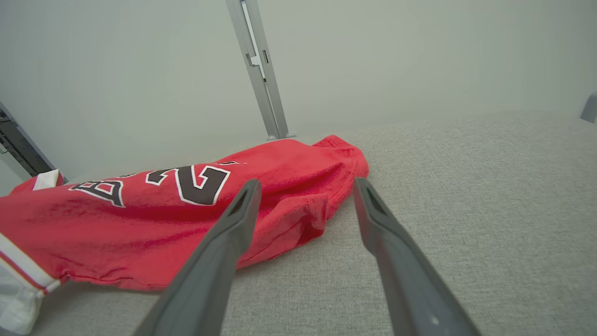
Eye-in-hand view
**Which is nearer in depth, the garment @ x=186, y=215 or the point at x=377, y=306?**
The point at x=377, y=306.

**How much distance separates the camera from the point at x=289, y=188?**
Approx. 23.0 centimetres.

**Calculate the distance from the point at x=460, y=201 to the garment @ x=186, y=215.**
Approx. 27.0 centimetres.

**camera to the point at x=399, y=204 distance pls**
Approx. 23.4 centimetres.

